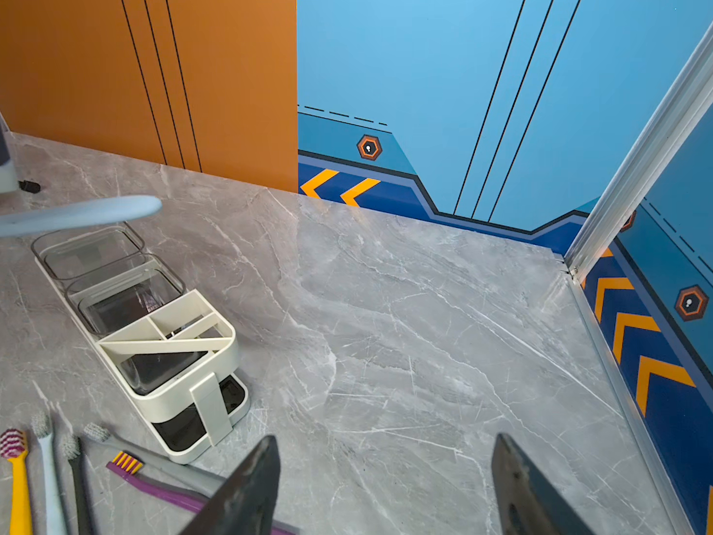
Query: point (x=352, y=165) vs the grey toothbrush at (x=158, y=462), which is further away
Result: point (x=352, y=165)
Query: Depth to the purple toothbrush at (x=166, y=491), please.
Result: 298 millimetres
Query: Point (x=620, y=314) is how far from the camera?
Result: 521 millimetres
